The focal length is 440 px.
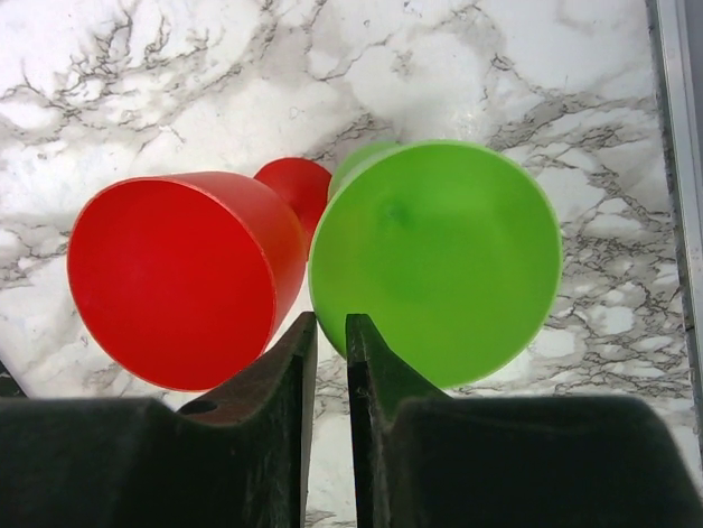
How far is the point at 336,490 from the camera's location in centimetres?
38.0

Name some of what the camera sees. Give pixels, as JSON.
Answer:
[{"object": "red wine glass", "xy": [177, 278]}, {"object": "lime-green wine glass", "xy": [436, 258]}]

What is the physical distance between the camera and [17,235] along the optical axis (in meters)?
0.355

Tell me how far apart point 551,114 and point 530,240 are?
152 millimetres

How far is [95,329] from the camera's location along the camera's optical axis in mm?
175

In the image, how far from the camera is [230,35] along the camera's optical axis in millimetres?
291

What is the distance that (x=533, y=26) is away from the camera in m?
0.265

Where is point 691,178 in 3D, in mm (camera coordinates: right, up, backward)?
(219, 55, -280)

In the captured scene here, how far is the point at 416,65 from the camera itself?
0.280 m

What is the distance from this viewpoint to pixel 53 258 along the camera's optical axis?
356 millimetres

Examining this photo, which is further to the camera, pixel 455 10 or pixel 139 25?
pixel 139 25

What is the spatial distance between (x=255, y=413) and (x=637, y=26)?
0.312m

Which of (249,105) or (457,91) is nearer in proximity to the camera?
(457,91)

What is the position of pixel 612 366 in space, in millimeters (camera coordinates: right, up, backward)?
(189, -74, -316)

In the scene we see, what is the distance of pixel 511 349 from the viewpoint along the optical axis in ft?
0.530

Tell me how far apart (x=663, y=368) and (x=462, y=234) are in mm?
235

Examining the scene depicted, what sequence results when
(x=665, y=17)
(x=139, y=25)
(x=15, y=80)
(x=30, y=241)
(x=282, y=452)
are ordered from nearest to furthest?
(x=282, y=452), (x=665, y=17), (x=139, y=25), (x=15, y=80), (x=30, y=241)

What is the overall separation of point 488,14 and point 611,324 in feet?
0.732
